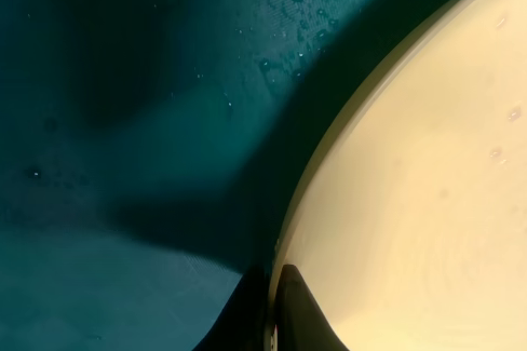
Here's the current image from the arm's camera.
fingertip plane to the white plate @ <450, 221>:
1.8 centimeters
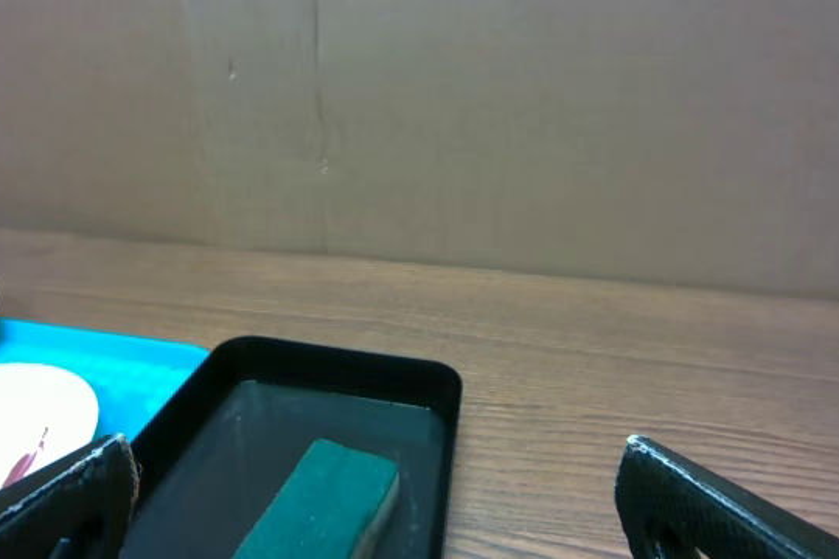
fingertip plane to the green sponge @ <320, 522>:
11.1 centimeters
